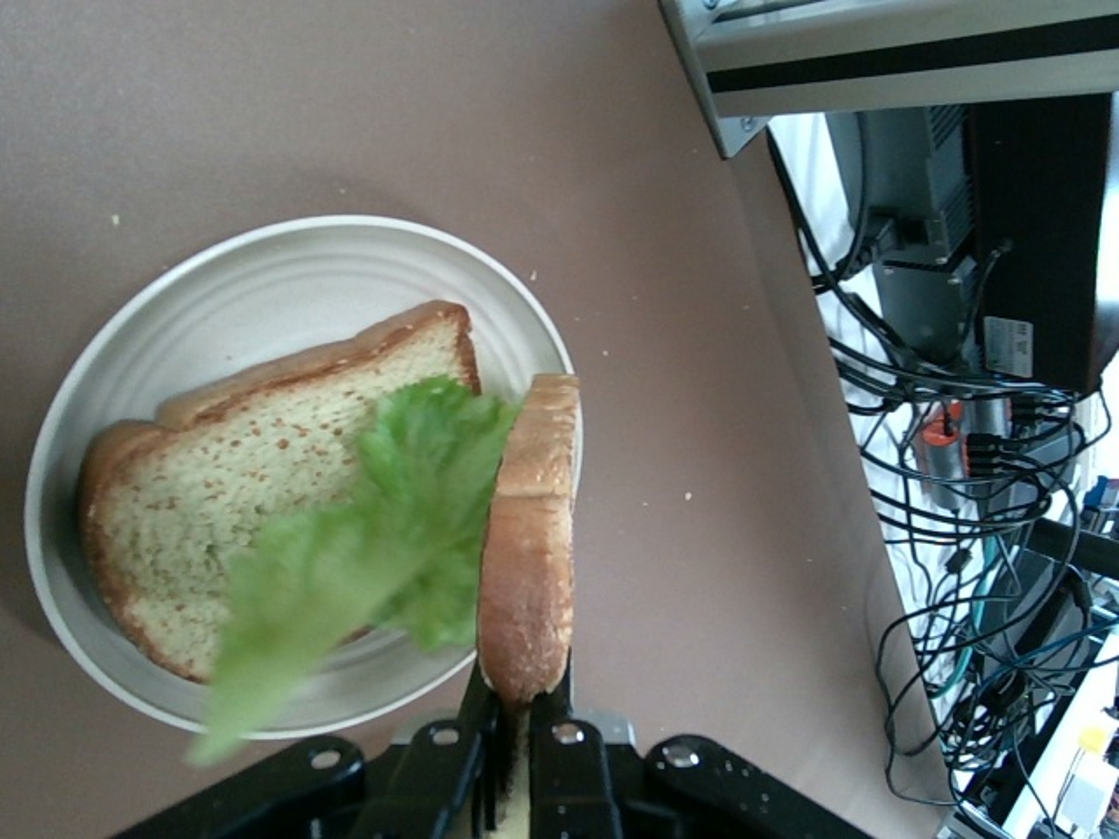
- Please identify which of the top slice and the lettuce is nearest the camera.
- The top slice.
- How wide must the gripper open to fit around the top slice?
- About 1.7 centimeters.
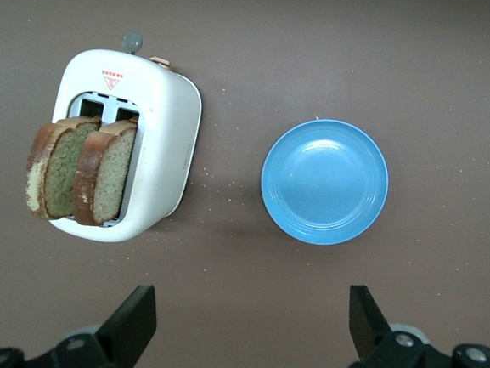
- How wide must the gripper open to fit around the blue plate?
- About 19.7 centimeters.
